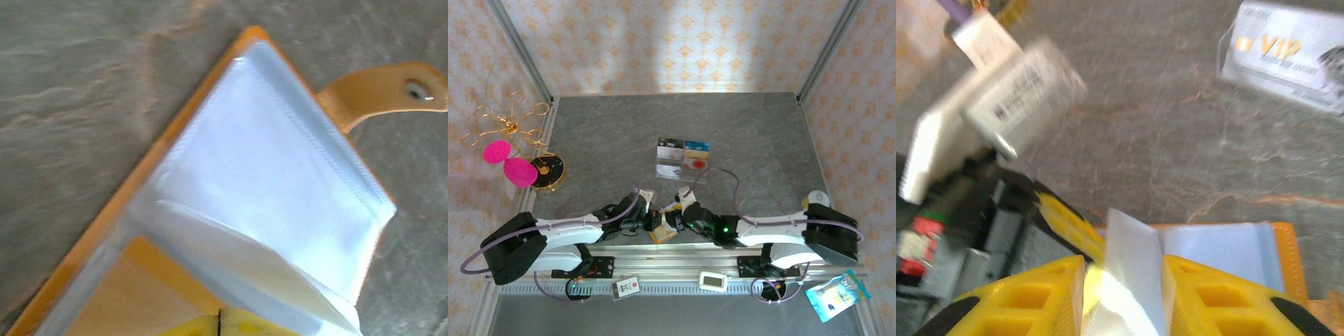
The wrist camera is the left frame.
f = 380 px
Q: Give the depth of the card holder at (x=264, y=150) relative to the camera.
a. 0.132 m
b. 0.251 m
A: a
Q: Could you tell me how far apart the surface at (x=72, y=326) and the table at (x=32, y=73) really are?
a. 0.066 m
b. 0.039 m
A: a
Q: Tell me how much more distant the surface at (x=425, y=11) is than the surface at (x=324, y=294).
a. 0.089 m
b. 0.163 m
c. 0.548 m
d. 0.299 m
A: a
